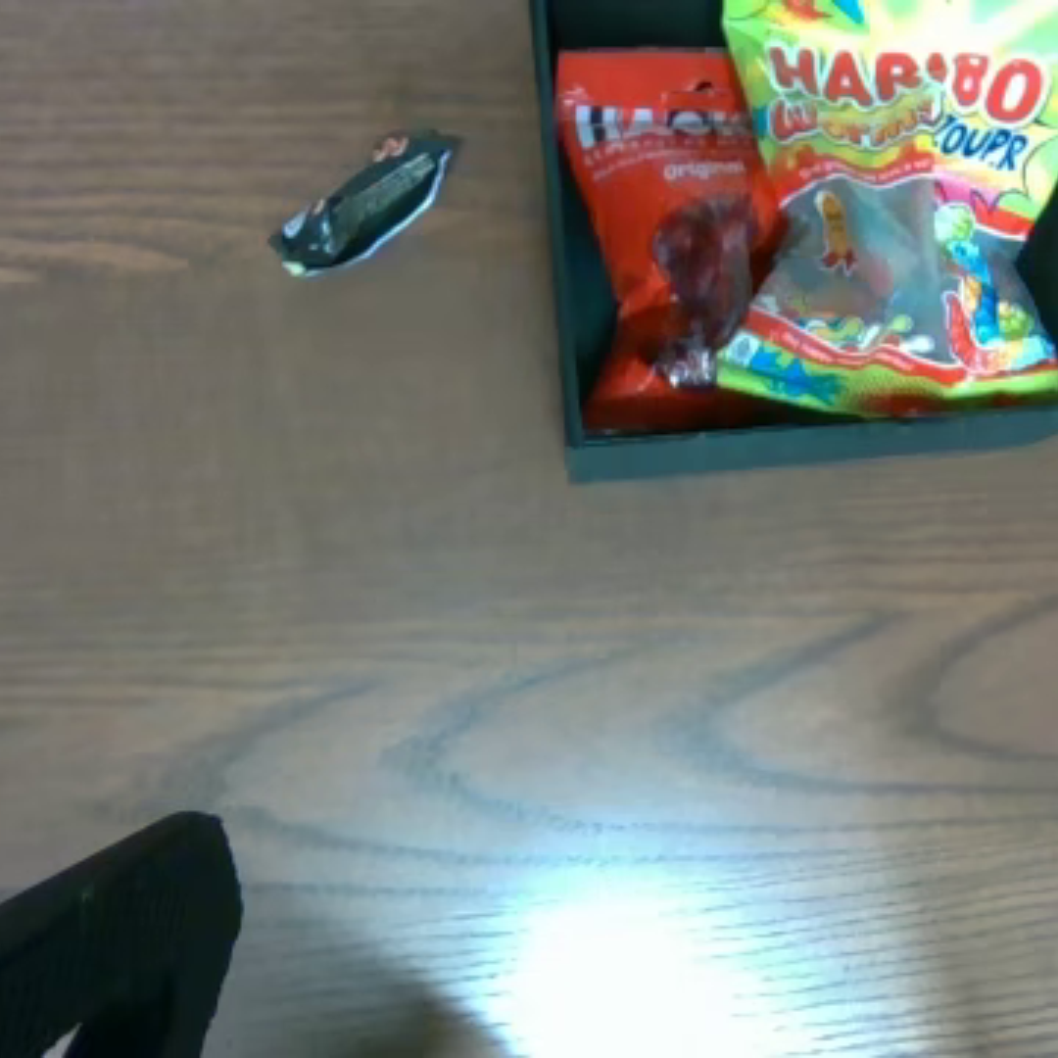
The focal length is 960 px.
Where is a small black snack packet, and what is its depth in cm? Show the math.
Location: (336, 233)
Endpoints: (289, 273), (447, 136)
Apparent size = sqrt((447 - 289)^2 + (273 - 136)^2) = 209 px
True size: about 8.6 cm
Depth = focal length * true size / apparent size = 960 * 8.6 / 209 = 39.5 cm
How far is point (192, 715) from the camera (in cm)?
38.3
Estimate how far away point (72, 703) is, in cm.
37.9
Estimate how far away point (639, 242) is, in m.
0.364
